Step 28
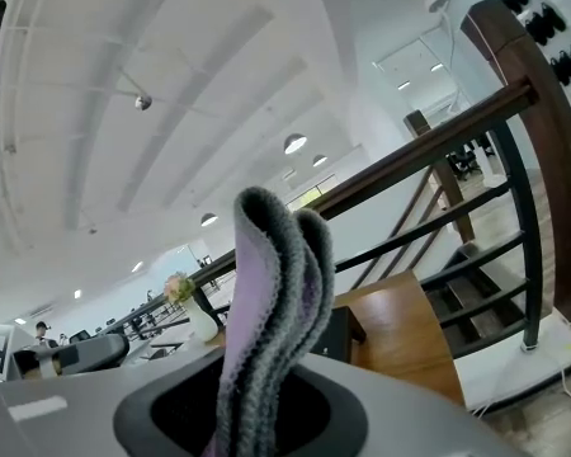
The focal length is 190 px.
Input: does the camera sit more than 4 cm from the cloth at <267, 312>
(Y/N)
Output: Y.
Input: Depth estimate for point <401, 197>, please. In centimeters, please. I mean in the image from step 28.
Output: 181
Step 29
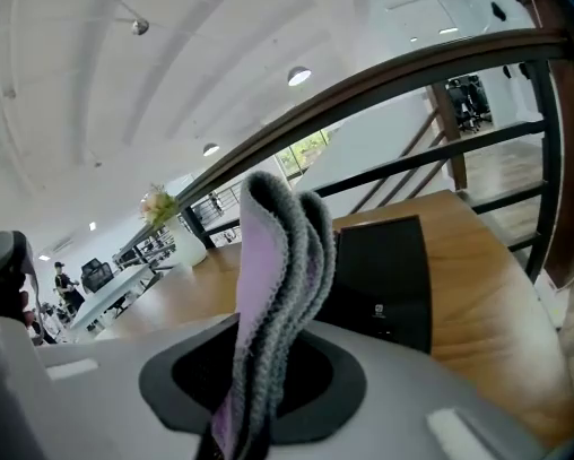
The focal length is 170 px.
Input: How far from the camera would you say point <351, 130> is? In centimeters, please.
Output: 166
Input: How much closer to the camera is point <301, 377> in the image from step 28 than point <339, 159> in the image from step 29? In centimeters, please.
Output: 172
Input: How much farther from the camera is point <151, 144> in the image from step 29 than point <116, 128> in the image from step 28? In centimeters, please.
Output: 159
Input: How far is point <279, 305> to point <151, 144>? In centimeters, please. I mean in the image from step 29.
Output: 633
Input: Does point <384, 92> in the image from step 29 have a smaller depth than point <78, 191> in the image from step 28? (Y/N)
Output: Y.
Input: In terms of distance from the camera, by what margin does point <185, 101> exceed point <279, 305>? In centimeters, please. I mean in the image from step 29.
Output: 326
